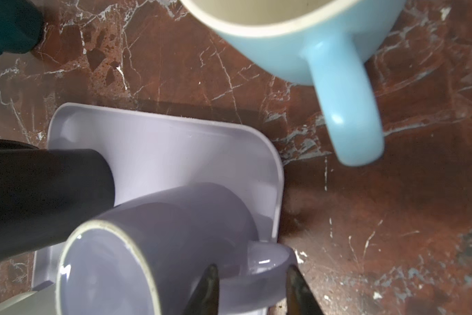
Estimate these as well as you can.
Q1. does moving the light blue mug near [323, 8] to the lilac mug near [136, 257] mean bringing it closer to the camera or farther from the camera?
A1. Farther

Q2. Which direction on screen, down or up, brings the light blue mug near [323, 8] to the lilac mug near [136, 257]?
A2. Down

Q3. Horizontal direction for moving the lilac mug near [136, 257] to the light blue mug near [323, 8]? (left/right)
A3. Right

